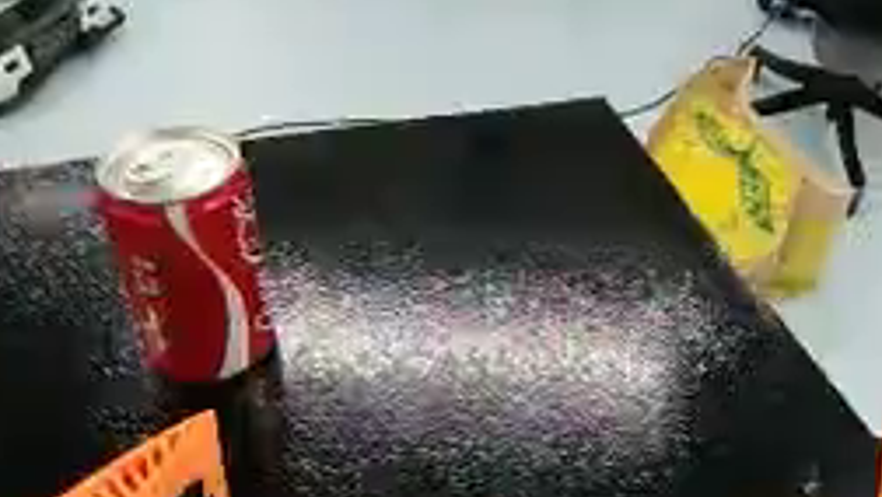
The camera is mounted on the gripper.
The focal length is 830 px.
Give the depth of the red can relative to the camera.
Answer:
Somewhere near 0.322 m.
Work out how long the red can is.
Answer:
0.111 m or so.
